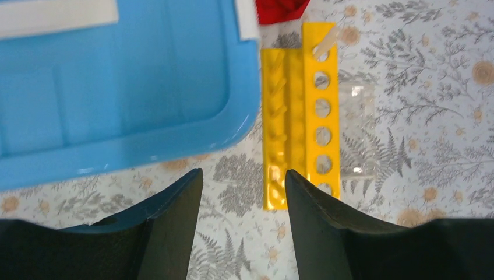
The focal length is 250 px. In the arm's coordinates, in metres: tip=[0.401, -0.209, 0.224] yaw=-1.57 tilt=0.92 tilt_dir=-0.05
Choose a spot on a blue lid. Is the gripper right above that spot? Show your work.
Blue lid: at (129, 93)
Spot straight below the gripper: (235, 163)
Error right in the picture ≈ -0.083 m
Error up in the picture ≈ 0.055 m
Picture right, in the arm's axes = (cos(yaw), sin(yaw)) = (cos(-1.57), sin(-1.57)) = (0.001, -1.000)
Picture up, in the arm's axes = (-sin(yaw), cos(yaw)) = (1.000, 0.001)
Move = error right * picture right + error up * picture up = -0.083 * (0.001, -1.000) + 0.055 * (1.000, 0.001) = (0.055, 0.083) m
Goal = tip + move = (0.401, -0.209) + (0.055, 0.083) = (0.456, -0.126) m
Distance to move = sqrt(0.055^2 + 0.083^2) = 0.100 m
Lined up (within 0.02 m)? 0.100 >= 0.02, so no
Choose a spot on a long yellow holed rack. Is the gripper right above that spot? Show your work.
Long yellow holed rack: at (292, 122)
Spot straight below the gripper: (235, 163)
Error right in the picture ≈ 0.080 m
Error up in the picture ≈ 0.058 m
Picture right, in the arm's axes = (cos(yaw), sin(yaw)) = (cos(-1.57), sin(-1.57)) = (0.001, -1.000)
Picture up, in the arm's axes = (-sin(yaw), cos(yaw)) = (1.000, 0.001)
Move = error right * picture right + error up * picture up = 0.080 * (0.001, -1.000) + 0.058 * (1.000, 0.001) = (0.058, -0.080) m
Goal = tip + move = (0.401, -0.209) + (0.058, -0.080) = (0.459, -0.289) m
Distance to move = sqrt(0.058^2 + (-0.080)^2) = 0.099 m
Lined up (within 0.02 m)? 0.099 >= 0.02, so no
